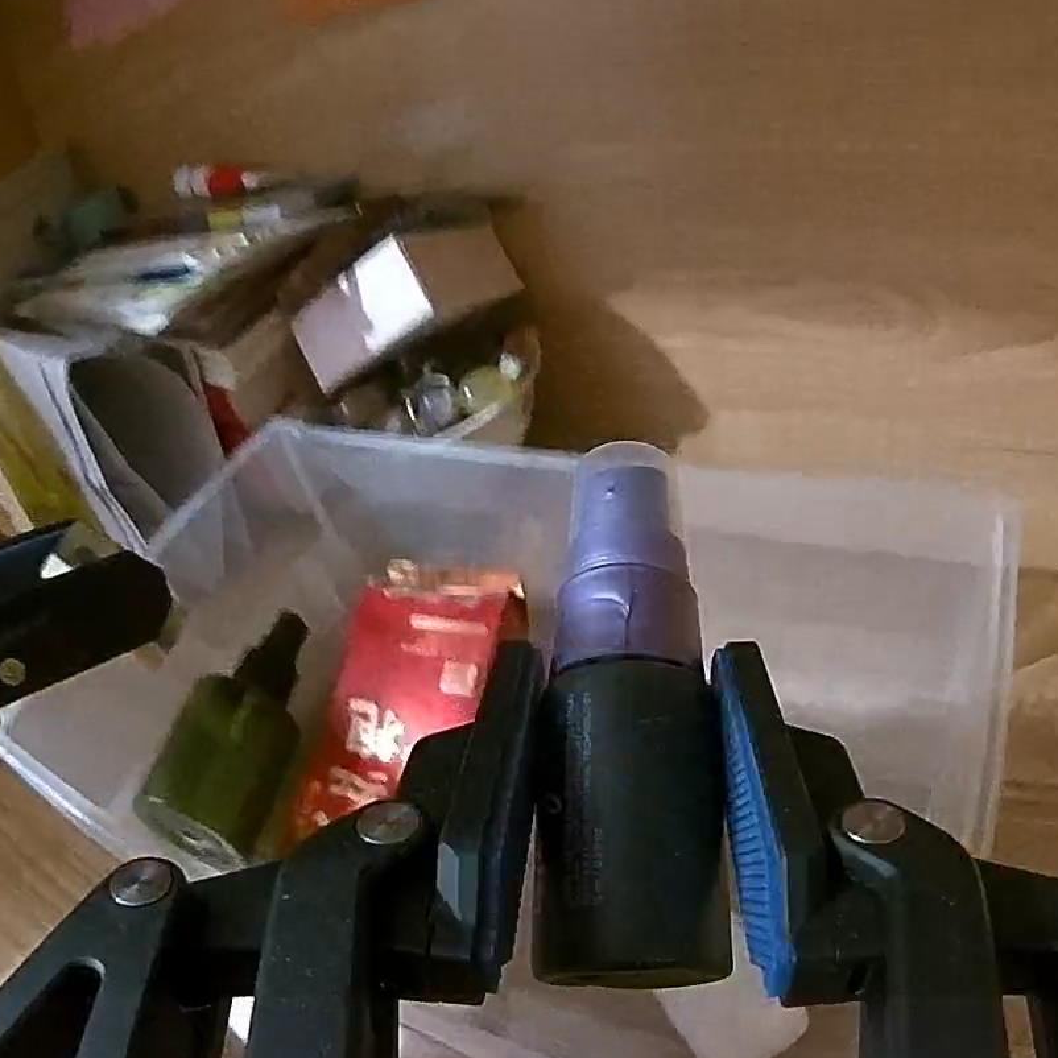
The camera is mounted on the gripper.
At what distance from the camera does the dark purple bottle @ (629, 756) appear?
That's 9.8 centimeters.

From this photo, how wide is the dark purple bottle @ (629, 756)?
About 2.3 centimeters.

